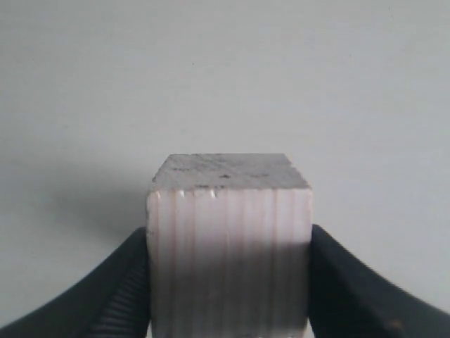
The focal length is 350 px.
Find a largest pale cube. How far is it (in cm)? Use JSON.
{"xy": [230, 214], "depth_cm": 9.8}
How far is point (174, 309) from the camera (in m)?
0.07
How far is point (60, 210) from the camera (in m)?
0.43
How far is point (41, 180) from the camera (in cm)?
43.7
